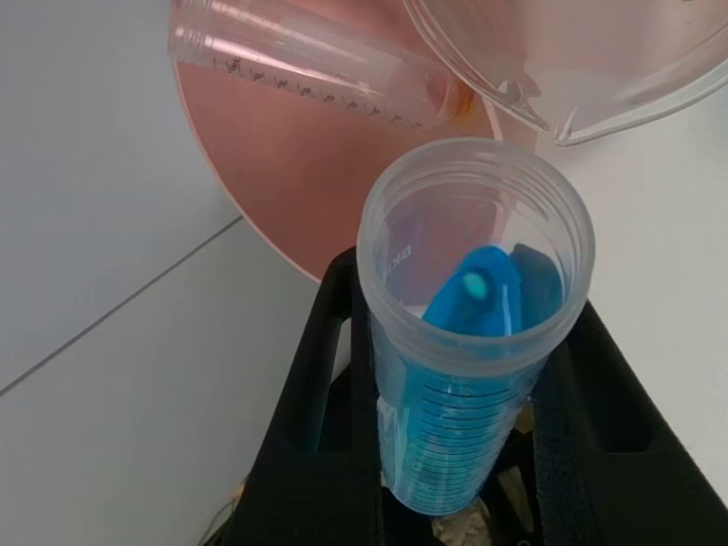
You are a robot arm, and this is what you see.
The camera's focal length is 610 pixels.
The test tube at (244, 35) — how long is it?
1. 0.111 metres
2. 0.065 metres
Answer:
1
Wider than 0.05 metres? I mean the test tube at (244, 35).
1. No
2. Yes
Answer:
1
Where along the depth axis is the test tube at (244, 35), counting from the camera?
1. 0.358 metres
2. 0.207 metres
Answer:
2
